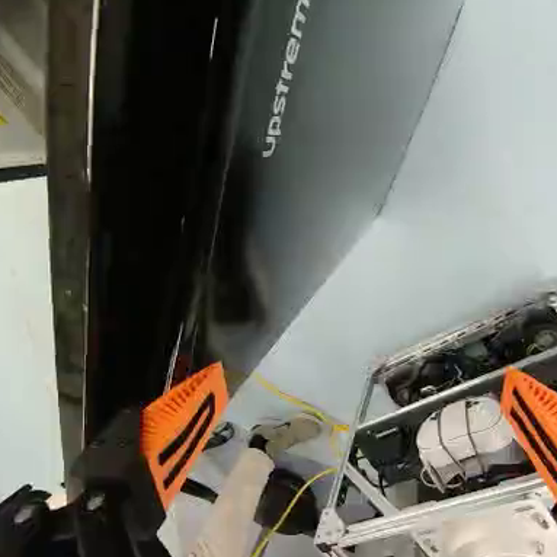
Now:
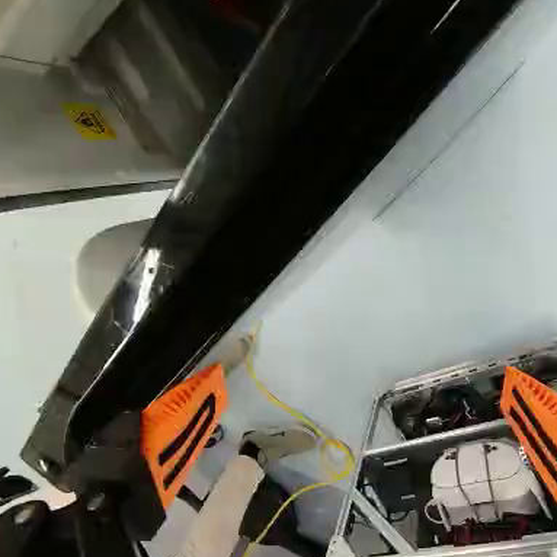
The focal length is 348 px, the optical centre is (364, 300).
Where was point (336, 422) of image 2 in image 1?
[337, 406]
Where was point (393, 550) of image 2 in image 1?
[379, 513]
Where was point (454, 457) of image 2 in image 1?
[437, 417]
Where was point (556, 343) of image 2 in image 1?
[540, 295]
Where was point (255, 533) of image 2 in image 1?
[273, 522]
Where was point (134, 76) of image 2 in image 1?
[23, 60]
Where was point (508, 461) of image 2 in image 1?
[488, 413]
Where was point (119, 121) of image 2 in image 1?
[10, 107]
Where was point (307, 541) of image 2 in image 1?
hidden
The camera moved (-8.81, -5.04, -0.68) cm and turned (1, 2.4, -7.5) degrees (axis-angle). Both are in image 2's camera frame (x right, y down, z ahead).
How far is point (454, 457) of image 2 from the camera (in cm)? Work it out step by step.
Match in image 1: (437, 417)
Lens distortion: small
Corrected for the turn = (437, 417) rotated by (-1, -2.4, 7.5) degrees = (406, 431)
Shift in x = 406 - 454 = -48 px
Pixels from centre = 406 - 364 = 42 px
Depth = (focal length · move right - pixels from centre · move ahead) / shift = (348 · (-8.81) - 42 · (-0.68)) / (-48) = (-3065.88 - (-28.56)) / (-48) = -3037.32 / (-48) = 63.3 cm
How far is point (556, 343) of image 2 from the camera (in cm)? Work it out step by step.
Match in image 1: (540, 295)
Lens distortion: small
Corrected for the turn = (540, 295) rotated by (-1, -2.4, 7.5) degrees = (521, 323)
Shift in x = 521 - 556 = -35 px
Pixels from centre = 521 - 364 = 157 px
Depth = (focal length · move right - pixels from centre · move ahead) / shift = (348 · (-8.81) - 157 · (-0.68)) / (-35) = (-3065.88 - (-106.76)) / (-35) = -2959.12 / (-35) = 84.5 cm
